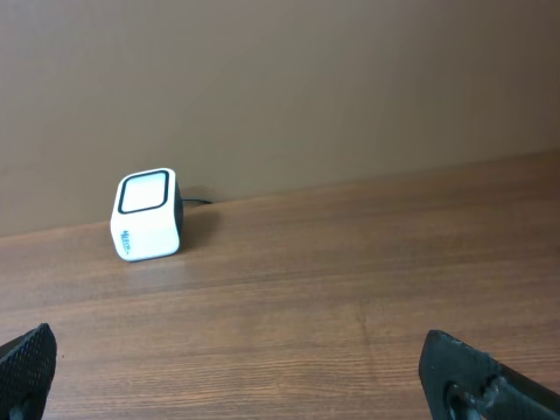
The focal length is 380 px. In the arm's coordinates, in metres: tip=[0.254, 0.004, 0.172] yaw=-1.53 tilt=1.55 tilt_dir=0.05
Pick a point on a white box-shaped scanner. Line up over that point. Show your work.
White box-shaped scanner: at (146, 211)
Going straight down, the gripper lands: below the picture
Gap right in the picture ≈ -0.152 m
Gap up in the picture ≈ 0.384 m
Picture right, in the arm's axes = (cos(yaw), sin(yaw)) = (cos(-1.53), sin(-1.53)) = (0.041, -0.999)
Picture up, in the arm's axes = (-sin(yaw), cos(yaw)) = (0.999, 0.041)
Move = gap right · picture right + gap up · picture up = -0.152 · (0.041, -0.999) + 0.384 · (0.999, 0.041) = (0.377, 0.168) m
Goal = tip + move = (0.254, 0.004) + (0.377, 0.168) = (0.631, 0.172) m
Distance to move = √(0.377² + 0.168²) = 0.413 m
Lined up before moving (within 0.02 m)? 0.413 ≥ 0.02, so no
